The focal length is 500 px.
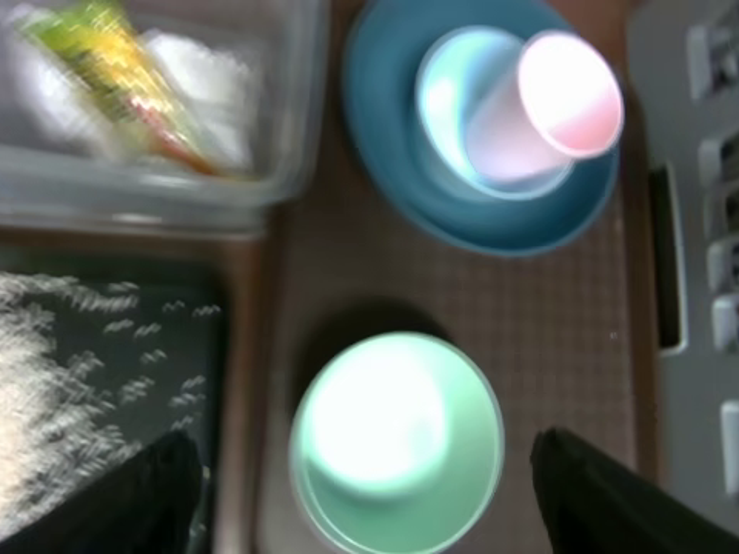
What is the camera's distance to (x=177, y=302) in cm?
29.2

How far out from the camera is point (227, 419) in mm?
288

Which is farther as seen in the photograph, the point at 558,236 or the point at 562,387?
the point at 562,387

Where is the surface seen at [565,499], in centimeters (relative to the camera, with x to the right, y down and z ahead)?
(3.2, 3.6, 8.1)

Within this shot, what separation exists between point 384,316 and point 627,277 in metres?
0.208

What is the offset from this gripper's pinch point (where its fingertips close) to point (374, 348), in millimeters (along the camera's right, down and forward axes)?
(5, 7, 189)

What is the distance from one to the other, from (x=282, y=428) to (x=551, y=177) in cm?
23.0

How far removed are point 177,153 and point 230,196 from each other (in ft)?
0.266

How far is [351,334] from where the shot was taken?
32.2 centimetres

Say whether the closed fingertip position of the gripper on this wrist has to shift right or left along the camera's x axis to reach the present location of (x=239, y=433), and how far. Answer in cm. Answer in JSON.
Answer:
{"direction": "left", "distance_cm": 7.3}

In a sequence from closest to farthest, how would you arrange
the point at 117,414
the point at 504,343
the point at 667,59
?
the point at 117,414, the point at 504,343, the point at 667,59

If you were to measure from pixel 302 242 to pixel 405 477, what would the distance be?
162 mm

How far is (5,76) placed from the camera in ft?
0.928

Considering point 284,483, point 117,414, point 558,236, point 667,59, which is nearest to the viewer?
point 117,414

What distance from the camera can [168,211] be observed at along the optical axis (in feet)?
0.911

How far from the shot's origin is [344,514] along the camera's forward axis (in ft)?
0.924

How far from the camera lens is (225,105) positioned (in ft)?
0.963

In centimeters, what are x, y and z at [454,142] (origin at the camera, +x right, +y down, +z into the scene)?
(5.6, -8.9, 33.3)

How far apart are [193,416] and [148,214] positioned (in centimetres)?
11.8

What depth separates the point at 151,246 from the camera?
291 mm

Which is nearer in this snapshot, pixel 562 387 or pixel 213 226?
pixel 213 226

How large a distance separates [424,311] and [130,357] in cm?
18.4

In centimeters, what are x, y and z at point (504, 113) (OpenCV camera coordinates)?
(7.9, -9.6, 29.4)

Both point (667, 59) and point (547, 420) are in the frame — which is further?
point (667, 59)

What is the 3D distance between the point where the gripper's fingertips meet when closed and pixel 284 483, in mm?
222

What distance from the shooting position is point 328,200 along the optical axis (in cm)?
33.3

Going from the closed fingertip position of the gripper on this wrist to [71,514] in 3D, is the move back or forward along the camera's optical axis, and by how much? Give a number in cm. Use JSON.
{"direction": "back", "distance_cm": 3.4}
